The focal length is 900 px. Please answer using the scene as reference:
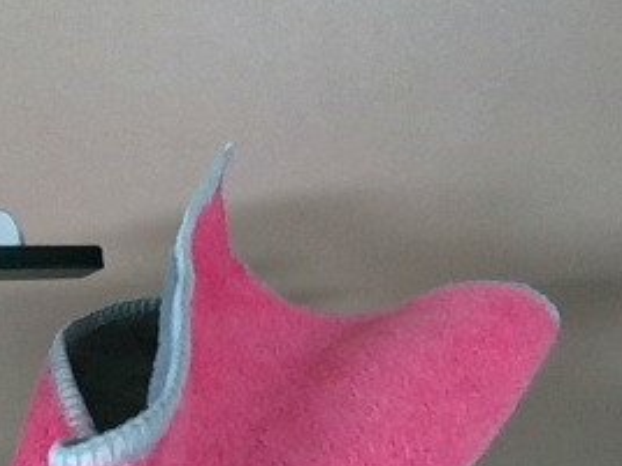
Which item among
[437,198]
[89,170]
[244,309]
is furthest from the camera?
[89,170]

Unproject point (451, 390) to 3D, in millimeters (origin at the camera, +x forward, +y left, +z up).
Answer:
(216, -32, -37)

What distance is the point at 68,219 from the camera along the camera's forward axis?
0.482 metres

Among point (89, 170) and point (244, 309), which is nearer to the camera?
point (244, 309)

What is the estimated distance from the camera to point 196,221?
211 mm

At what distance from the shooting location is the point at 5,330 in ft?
1.666

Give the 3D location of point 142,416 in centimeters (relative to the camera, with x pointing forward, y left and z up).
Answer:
(14.6, 2.8, -3.0)

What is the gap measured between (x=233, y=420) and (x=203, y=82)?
288mm

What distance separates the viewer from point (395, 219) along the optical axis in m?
0.441

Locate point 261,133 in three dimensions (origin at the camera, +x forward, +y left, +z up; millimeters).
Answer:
(449, 26, 49)

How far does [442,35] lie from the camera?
0.422 meters

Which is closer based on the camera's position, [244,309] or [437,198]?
[244,309]

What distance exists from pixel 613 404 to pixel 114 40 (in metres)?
0.300

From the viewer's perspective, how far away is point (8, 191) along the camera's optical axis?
1.599ft

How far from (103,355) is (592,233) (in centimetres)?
29.8

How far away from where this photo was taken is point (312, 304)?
0.456 meters

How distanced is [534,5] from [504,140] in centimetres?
6.0

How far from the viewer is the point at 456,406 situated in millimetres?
213

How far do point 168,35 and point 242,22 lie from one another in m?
0.040

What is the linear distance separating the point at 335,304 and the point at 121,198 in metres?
0.126

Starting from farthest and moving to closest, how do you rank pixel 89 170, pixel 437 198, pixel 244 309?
pixel 89 170 > pixel 437 198 > pixel 244 309

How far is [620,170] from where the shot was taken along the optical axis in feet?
1.362
